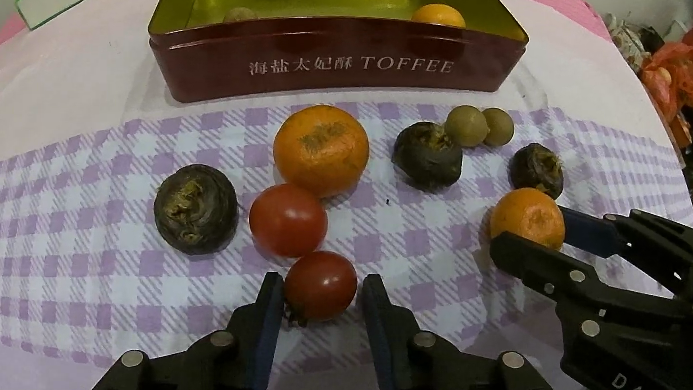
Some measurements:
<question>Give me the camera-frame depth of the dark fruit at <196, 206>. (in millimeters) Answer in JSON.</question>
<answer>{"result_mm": 113}</answer>
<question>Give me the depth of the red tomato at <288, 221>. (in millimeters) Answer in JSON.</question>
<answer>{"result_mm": 111}</answer>
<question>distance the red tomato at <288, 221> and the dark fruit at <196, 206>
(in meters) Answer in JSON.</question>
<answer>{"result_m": 0.038}</answer>
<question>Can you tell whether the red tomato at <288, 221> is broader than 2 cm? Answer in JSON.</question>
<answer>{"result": true}</answer>
